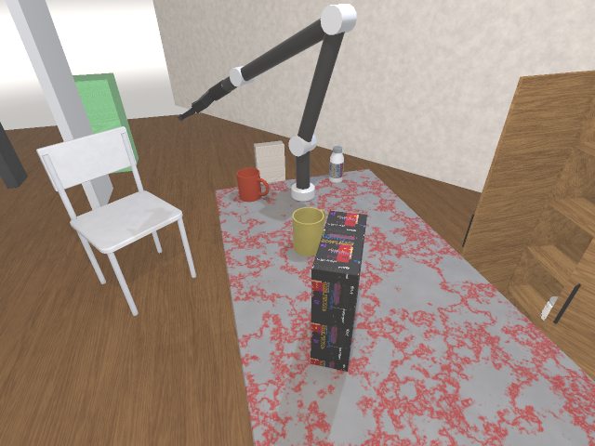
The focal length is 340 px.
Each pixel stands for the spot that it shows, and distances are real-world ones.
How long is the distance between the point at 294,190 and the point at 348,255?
55.4cm

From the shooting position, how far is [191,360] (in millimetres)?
1596

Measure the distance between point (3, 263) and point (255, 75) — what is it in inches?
89.41

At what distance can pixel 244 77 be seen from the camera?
3.367ft

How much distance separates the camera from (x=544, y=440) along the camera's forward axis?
463 mm

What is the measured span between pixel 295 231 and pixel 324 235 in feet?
0.903

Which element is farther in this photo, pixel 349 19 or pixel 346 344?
pixel 349 19

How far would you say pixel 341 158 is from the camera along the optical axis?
1063 millimetres

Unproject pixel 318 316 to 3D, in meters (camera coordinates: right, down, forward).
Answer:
(0.031, 0.136, 0.494)

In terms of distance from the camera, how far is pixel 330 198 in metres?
1.019

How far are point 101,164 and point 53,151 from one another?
8.90 inches

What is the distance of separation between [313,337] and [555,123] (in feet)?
3.863

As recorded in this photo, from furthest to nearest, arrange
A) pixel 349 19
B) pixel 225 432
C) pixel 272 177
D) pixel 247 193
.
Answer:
pixel 272 177, pixel 225 432, pixel 247 193, pixel 349 19

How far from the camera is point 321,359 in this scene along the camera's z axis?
0.549 meters

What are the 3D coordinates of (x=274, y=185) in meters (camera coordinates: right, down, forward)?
(-0.074, -0.122, 1.094)

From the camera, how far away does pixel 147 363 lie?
1.588m

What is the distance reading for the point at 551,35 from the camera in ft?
7.103

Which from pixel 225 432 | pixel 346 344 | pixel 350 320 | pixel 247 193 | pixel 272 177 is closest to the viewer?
pixel 350 320

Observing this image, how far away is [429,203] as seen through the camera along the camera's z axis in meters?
2.755

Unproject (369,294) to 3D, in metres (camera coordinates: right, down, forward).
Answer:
(0.147, 0.146, 0.693)

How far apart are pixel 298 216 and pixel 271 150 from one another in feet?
4.915

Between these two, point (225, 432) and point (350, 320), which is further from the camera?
point (225, 432)

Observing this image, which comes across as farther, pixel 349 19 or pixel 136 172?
pixel 136 172
